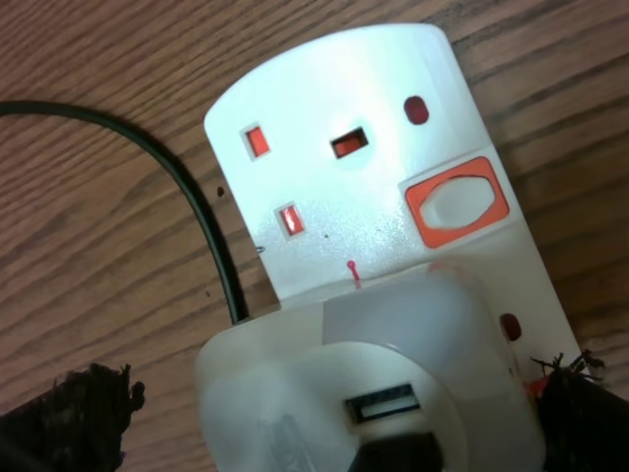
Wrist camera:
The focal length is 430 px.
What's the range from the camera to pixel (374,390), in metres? 0.073 m
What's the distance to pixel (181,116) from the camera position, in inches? 5.8 in
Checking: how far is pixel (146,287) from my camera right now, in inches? 6.4 in
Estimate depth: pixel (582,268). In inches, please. 4.4 in
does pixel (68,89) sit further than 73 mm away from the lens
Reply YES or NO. YES
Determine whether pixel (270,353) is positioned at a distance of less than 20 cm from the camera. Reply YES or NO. YES
